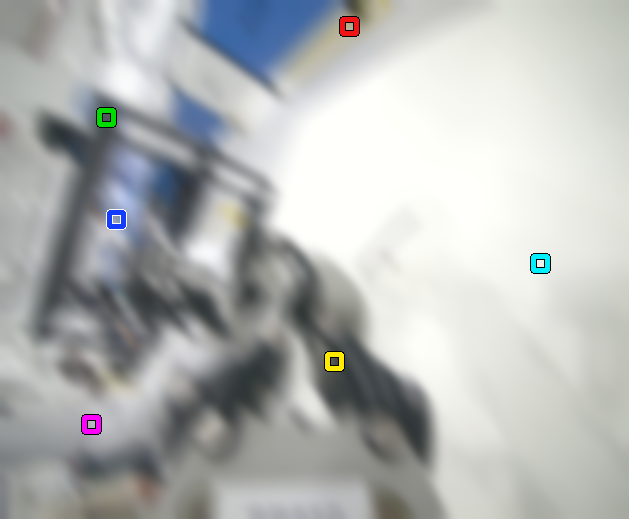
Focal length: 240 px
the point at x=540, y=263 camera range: 0.181 m.
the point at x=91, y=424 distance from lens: 0.398 m.
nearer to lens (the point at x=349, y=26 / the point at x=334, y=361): The point at x=334, y=361.
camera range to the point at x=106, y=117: 0.703 m.
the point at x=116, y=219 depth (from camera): 3.590 m.
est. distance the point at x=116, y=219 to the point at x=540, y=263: 4.587 m.
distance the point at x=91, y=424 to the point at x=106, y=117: 0.836 m.
